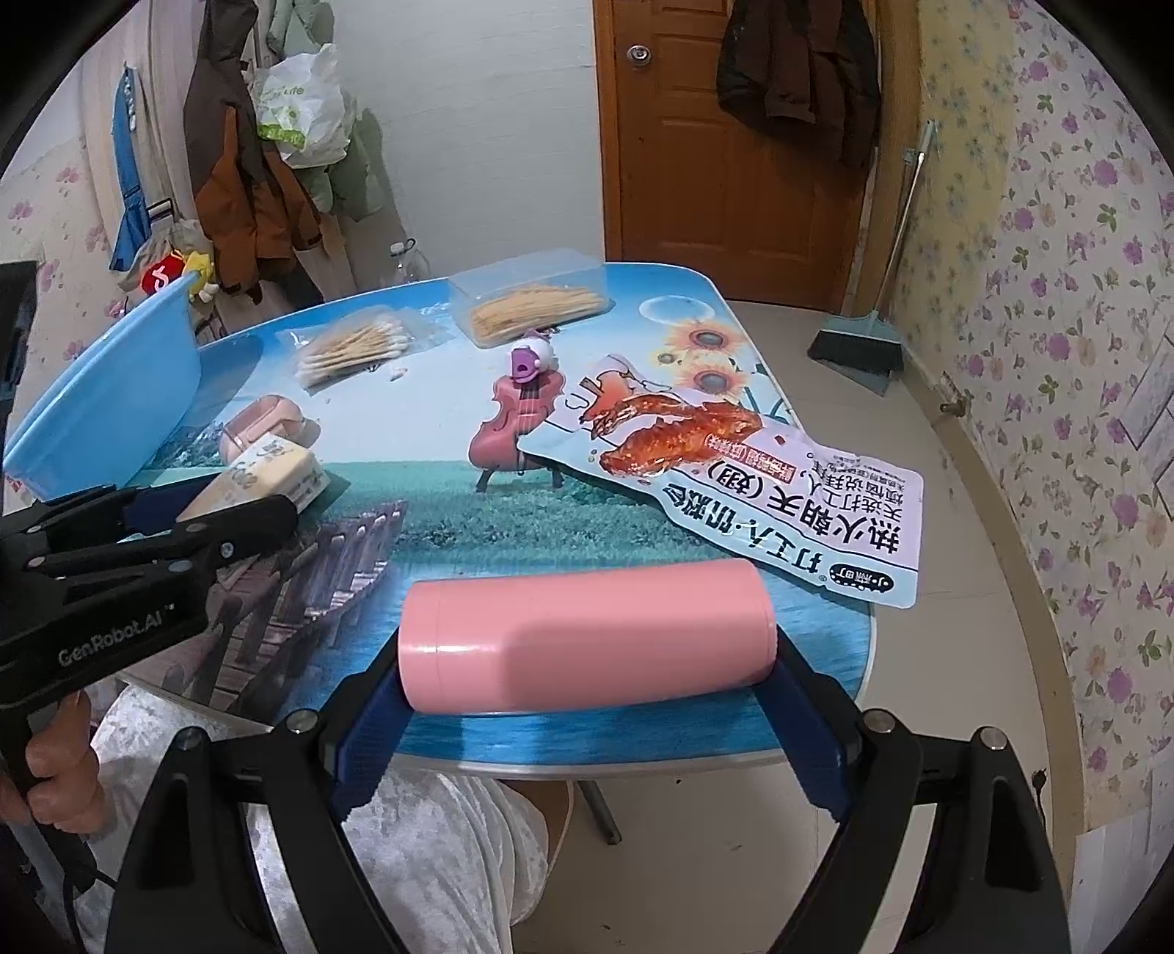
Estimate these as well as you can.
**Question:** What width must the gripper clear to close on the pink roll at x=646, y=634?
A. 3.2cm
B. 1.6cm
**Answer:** A.

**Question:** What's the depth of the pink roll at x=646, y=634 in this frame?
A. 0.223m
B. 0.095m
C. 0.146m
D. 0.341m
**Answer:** B.

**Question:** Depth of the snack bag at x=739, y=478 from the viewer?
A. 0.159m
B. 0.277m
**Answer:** A.

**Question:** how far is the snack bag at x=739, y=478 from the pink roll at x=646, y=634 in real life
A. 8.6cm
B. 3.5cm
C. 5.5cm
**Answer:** A.

